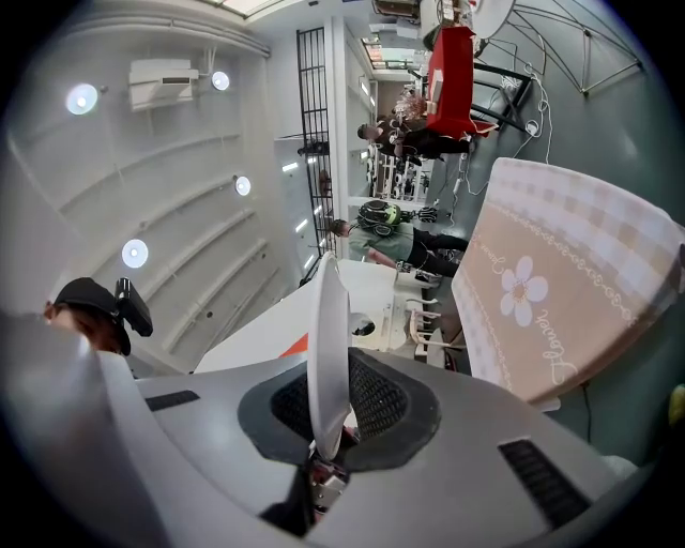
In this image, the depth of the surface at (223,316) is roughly five hundred three centimetres.
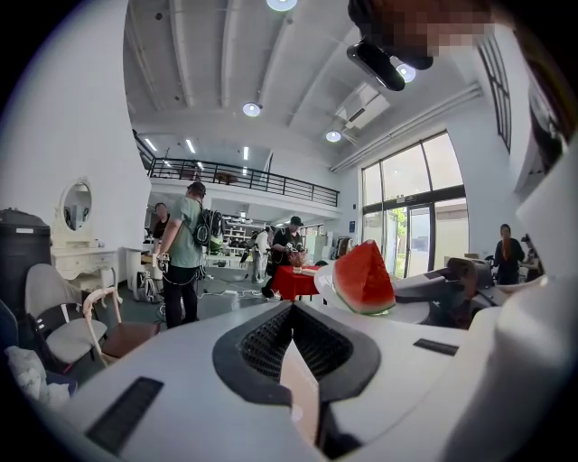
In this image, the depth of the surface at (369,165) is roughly four hundred seventy-two centimetres.
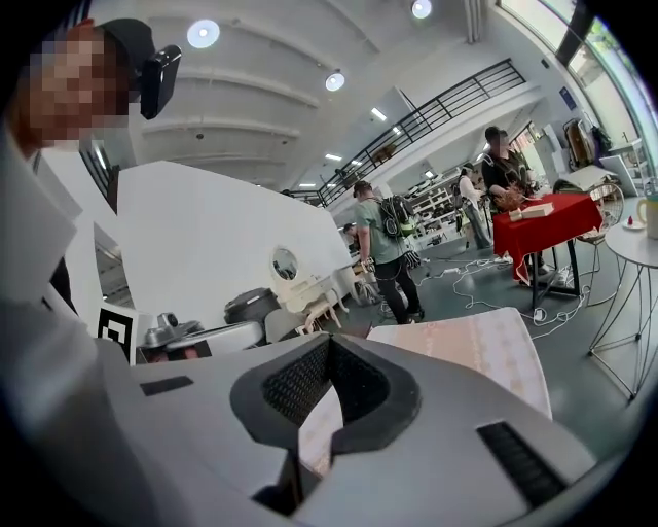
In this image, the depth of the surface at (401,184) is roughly four hundred sixty-four centimetres.
